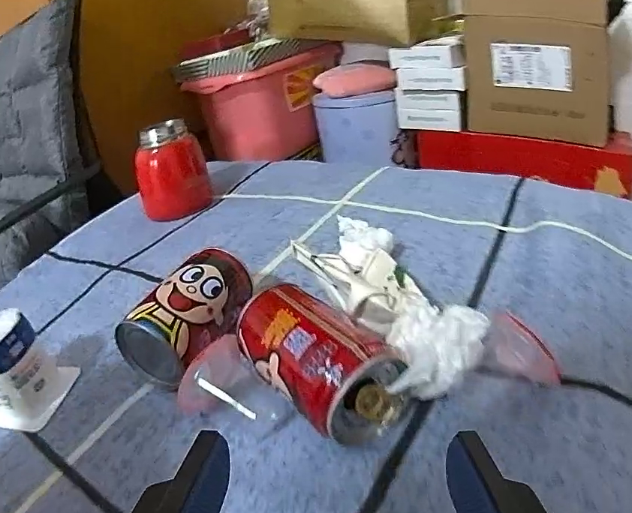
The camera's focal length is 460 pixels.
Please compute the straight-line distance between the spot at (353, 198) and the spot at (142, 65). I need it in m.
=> 0.633 m
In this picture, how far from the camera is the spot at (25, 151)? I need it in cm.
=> 61.3 cm
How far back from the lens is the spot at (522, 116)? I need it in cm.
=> 69.2 cm
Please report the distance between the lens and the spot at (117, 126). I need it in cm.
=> 81.1 cm
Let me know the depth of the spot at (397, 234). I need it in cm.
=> 37.7 cm
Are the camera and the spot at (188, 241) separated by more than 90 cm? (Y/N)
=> N
